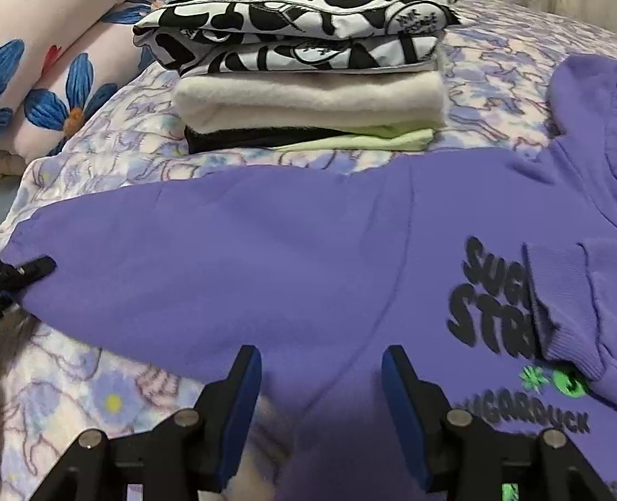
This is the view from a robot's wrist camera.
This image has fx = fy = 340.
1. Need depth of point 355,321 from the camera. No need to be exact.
approximately 173 mm
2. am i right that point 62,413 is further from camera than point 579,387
yes
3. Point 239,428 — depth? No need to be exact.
approximately 84 mm
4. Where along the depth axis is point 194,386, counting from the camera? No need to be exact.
approximately 175 mm
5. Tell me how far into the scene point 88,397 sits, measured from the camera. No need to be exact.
approximately 173 mm
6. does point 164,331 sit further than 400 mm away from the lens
no
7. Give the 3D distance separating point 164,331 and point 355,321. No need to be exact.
approximately 110 mm
